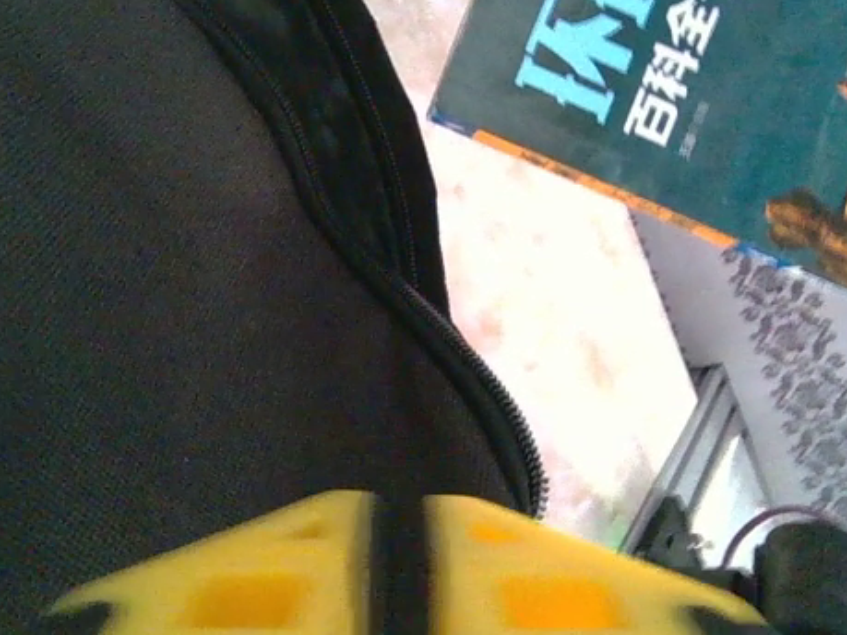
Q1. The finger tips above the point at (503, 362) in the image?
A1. No.

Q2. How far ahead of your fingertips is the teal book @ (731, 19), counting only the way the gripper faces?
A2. Still 12.0 cm.

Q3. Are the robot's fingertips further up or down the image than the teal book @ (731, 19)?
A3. The robot's fingertips are further down in the image.

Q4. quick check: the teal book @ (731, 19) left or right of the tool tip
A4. It's right for the teal book @ (731, 19).

